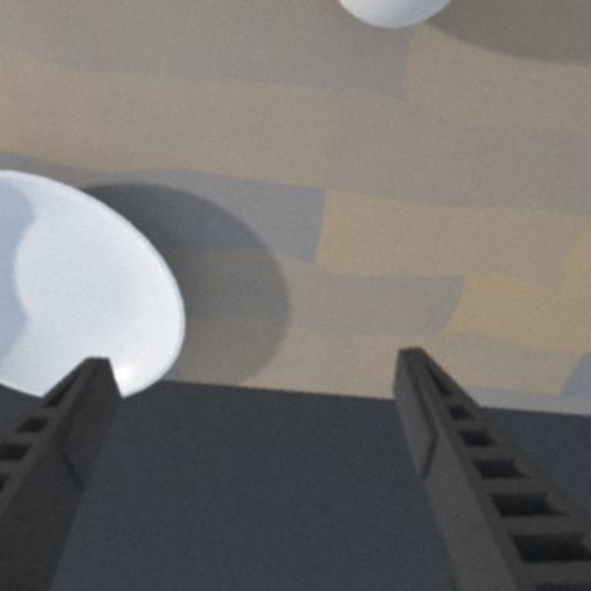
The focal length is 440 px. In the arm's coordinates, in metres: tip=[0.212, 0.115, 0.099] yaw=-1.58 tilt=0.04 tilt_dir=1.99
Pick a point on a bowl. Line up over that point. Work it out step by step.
Bowl: at (36, 280)
Going straight down, the gripper lands at: (274, 201)
Gap right in the picture: about -0.147 m
Gap up in the picture: about -0.047 m
Picture right, in the arm's axes = (cos(yaw), sin(yaw)) = (cos(-1.58), sin(-1.58)) = (-0.009, -1.000)
Picture up, in the arm's axes = (-sin(yaw), cos(yaw)) = (1.000, -0.009)
Move = gap right * picture right + gap up * picture up = -0.147 * (-0.009, -1.000) + (-0.047) * (1.000, -0.009) = (-0.046, 0.147) m
Goal = tip + move = (0.212, 0.115) + (-0.046, 0.147) = (0.166, 0.262) m
Length of the move = sqrt((-0.046)^2 + 0.147^2) = 0.154 m
Lined up before the move (within 0.02 m)? 0.154 >= 0.02, so no
